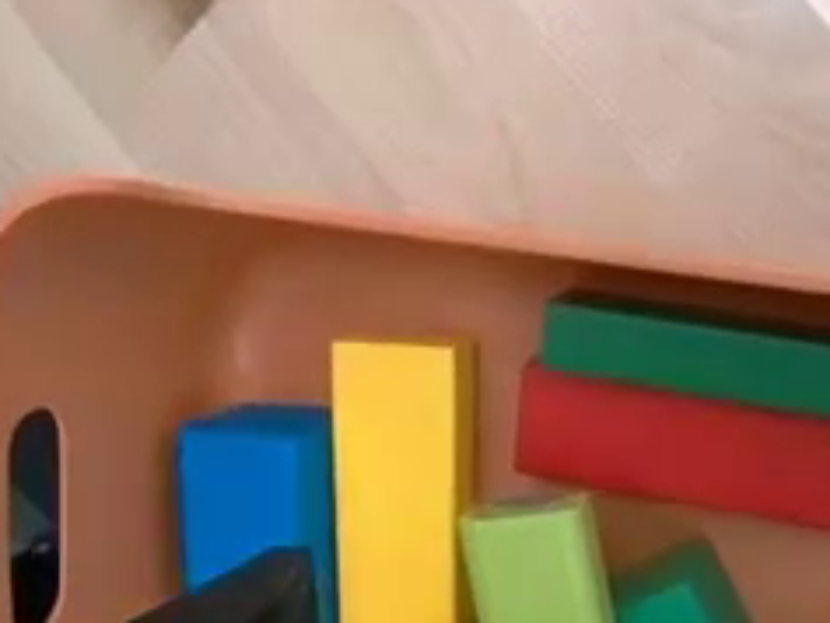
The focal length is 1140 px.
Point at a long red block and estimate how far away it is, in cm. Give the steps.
Location: (625, 439)
Opposite edges: (689, 503), (709, 400)
Size in pixels = √((709 − 689)² + (503 − 400)²) = 105 px
Physical size ≈ 2.2 cm
Distance = focal length × physical size ÷ size in pixels = 1140 × 2.2 ÷ 105 = 23.9 cm
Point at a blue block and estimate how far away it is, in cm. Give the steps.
Location: (250, 449)
Opposite edges: (183, 543), (334, 537)
Size in pixels = √((334 − 183)² + (543 − 537)²) = 151 px
Physical size ≈ 3.4 cm
Distance = focal length × physical size ÷ size in pixels = 1140 × 3.4 ÷ 151 = 25.7 cm
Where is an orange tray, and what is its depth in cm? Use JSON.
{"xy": [152, 302], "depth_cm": 24.1}
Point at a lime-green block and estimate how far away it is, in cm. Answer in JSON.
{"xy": [523, 540], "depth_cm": 21.6}
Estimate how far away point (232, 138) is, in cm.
26.6
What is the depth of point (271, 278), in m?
0.26
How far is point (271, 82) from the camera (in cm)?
26.1
